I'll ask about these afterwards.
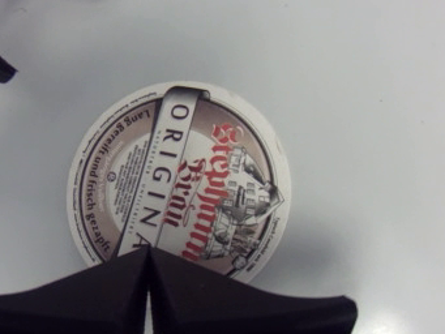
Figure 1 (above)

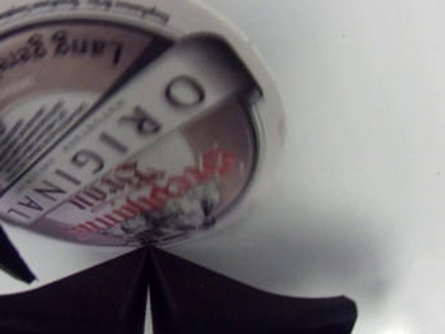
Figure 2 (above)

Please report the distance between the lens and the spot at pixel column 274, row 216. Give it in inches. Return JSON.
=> {"estimate_in": 4.1}
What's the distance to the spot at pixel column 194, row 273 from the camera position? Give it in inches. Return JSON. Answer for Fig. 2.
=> {"estimate_in": 3.6}
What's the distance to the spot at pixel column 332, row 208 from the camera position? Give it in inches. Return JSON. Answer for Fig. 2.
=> {"estimate_in": 4.0}
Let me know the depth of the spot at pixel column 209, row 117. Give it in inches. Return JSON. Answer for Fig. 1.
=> {"estimate_in": 5.0}
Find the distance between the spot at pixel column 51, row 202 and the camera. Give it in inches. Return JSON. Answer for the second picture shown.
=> {"estimate_in": 3.1}
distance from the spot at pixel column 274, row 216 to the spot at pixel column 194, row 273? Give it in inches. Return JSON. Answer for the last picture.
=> {"estimate_in": 1.4}
